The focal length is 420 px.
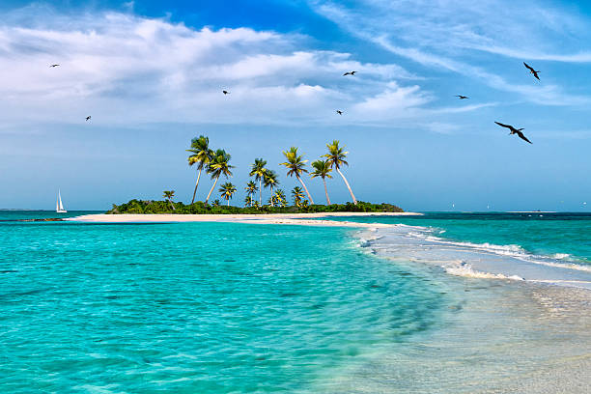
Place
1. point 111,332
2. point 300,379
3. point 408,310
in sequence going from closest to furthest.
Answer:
point 300,379
point 111,332
point 408,310

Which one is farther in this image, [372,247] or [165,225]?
[165,225]

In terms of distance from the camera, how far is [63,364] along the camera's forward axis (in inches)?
208

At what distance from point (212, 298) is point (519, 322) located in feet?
19.9

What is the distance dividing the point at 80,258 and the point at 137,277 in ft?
22.3

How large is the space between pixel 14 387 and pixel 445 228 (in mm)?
48289

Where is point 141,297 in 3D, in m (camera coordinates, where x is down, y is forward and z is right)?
(2.29, 9.51, -3.50)

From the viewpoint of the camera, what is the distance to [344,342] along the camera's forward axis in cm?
620

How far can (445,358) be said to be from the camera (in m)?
5.33

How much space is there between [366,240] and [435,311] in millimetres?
17615

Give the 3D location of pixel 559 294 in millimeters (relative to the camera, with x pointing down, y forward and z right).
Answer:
(2206, 9508, 6002)

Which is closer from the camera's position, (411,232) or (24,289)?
(24,289)

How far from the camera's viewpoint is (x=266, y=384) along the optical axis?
4672mm

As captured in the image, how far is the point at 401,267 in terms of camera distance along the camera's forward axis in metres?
14.2

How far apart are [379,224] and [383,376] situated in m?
49.2

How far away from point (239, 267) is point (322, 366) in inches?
388

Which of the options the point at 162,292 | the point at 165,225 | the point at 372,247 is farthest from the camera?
the point at 165,225

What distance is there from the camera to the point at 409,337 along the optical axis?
251 inches

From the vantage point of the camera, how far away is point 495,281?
11.3 metres

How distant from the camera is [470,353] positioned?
5477mm

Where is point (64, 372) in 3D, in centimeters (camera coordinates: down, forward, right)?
(211, 503, -278)

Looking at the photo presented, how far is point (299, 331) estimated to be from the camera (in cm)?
676

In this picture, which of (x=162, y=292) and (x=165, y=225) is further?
(x=165, y=225)
